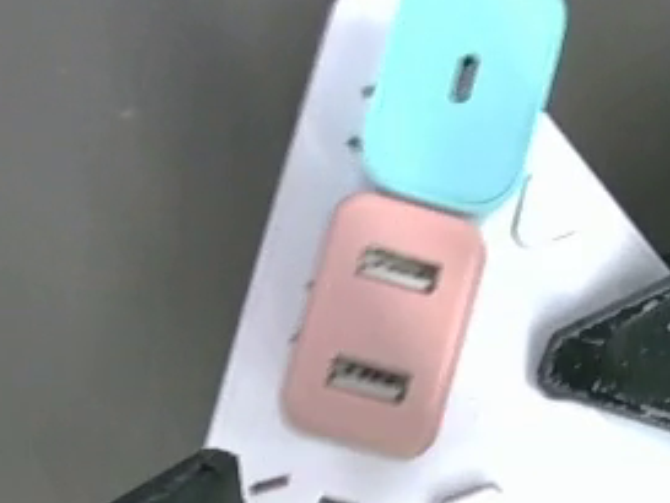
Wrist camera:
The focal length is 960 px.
Question: Where along the depth axis is the spot at <445, 57>, counting from the camera?
[a] 30.4 cm [b] 16.1 cm [c] 108.3 cm [d] 57.4 cm
Answer: [b] 16.1 cm

Question: From the camera's point of view, which is nearer: the spot at <212, 462> or the spot at <6, 25>?
[a] the spot at <6, 25> [b] the spot at <212, 462>
Answer: [b] the spot at <212, 462>

Question: If I'm looking through this camera, how far away is the spot at <177, 430>?
[a] 22.0 cm [b] 11.1 cm [c] 43.5 cm
Answer: [a] 22.0 cm

